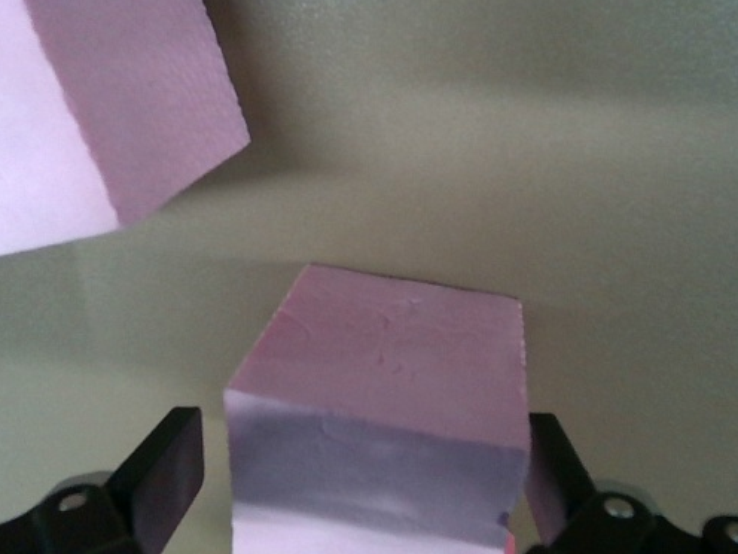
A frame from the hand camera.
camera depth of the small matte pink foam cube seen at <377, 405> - 4.7 inches
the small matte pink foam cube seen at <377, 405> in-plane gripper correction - 0.2 inches to the right, then 1.1 inches up
